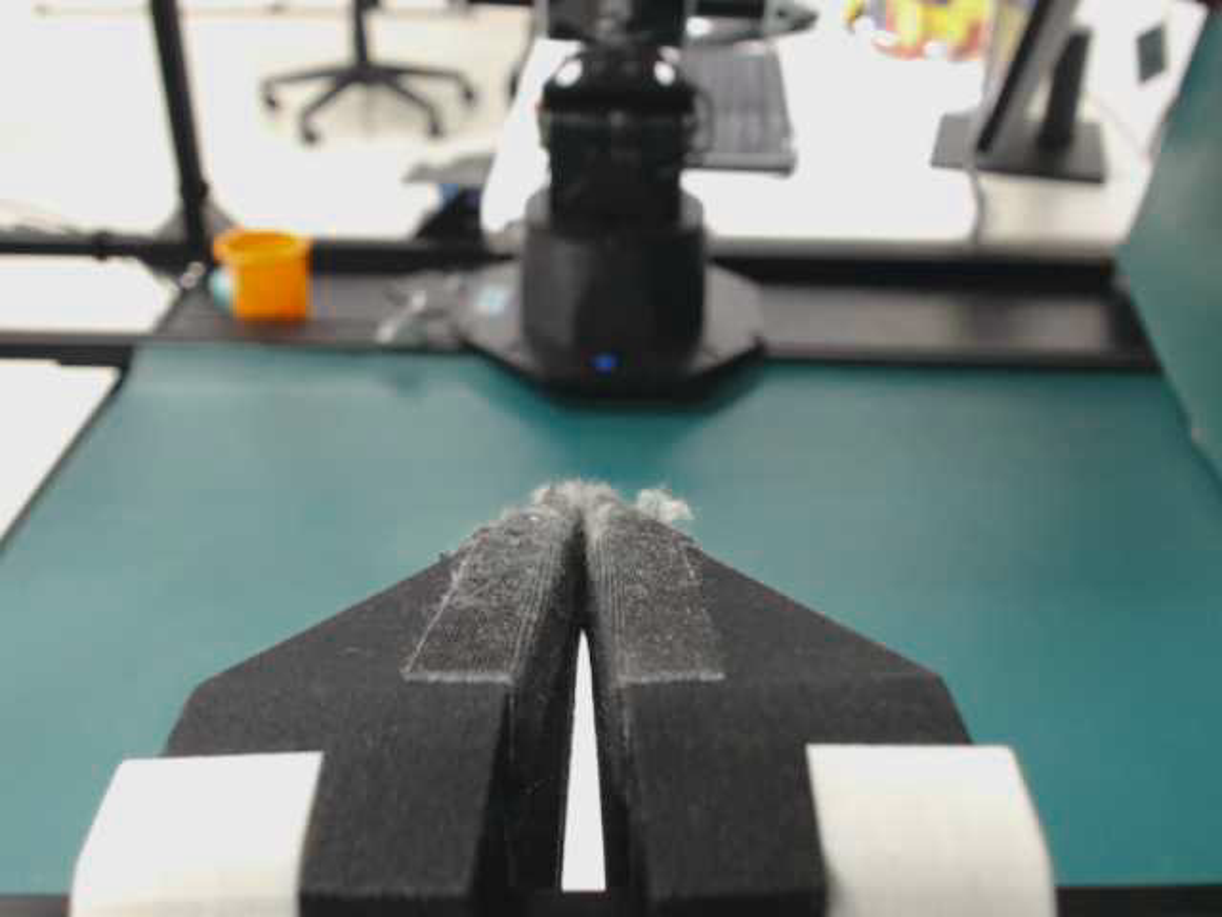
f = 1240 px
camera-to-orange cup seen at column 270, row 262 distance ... 84.3 cm
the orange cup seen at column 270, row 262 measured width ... 5.1 cm
